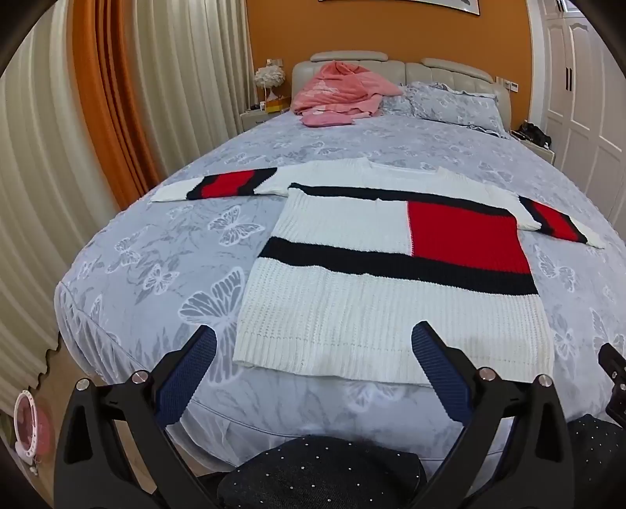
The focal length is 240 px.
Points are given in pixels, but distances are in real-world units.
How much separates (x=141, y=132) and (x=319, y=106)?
3.450 ft

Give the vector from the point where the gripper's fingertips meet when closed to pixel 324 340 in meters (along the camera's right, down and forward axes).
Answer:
(0.013, 0.052, 0.101)

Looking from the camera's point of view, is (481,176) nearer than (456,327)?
No

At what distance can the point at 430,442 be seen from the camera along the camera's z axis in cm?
14.6

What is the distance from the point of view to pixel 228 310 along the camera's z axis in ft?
0.908

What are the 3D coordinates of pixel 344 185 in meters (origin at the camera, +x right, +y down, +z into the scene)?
(0.069, -0.145, 0.491)

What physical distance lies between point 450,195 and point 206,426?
22.44 inches

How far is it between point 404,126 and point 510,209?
2.557 feet

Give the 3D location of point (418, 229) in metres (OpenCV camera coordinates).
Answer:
(0.170, -0.039, 0.356)

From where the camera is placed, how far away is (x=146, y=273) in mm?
334

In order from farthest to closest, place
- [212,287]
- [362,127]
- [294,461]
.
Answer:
[362,127]
[212,287]
[294,461]

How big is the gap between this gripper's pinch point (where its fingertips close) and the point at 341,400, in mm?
116

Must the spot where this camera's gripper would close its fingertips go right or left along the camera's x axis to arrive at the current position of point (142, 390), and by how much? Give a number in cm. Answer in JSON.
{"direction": "left", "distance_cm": 5.6}

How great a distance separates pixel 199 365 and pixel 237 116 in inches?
89.20

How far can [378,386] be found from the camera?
7.59 inches

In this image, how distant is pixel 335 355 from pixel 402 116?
1456mm

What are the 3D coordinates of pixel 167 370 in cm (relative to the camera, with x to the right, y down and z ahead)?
(-5.3, 4.2, 6.8)

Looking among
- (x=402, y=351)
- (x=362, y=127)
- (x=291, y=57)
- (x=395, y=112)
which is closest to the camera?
(x=402, y=351)

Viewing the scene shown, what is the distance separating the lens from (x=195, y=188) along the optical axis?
1.785 ft

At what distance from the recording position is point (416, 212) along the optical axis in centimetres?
39.5

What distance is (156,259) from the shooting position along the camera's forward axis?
0.361 metres

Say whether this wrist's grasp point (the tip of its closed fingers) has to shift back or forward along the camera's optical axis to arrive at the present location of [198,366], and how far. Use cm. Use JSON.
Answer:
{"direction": "back", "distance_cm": 4.4}

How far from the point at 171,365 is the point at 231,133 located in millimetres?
2145

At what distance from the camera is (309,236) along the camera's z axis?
362mm

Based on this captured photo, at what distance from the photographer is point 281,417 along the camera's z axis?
0.186m

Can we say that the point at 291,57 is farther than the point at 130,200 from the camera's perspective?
Yes

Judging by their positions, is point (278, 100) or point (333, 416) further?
point (278, 100)
